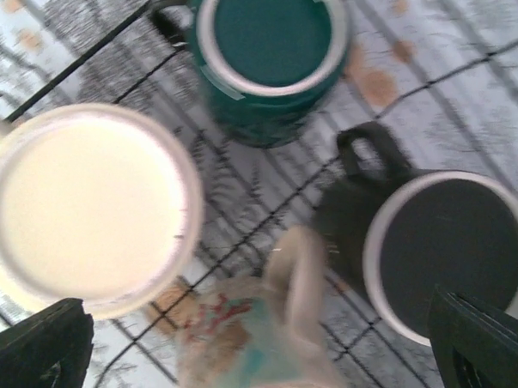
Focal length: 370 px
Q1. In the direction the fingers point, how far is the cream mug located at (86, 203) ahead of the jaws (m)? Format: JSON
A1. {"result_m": 0.075}

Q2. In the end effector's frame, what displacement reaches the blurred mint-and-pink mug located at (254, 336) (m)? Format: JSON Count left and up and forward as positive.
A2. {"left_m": 0.005, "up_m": -0.064, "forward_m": 0.051}

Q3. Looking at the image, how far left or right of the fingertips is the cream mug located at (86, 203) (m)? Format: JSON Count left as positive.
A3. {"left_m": 0.084}

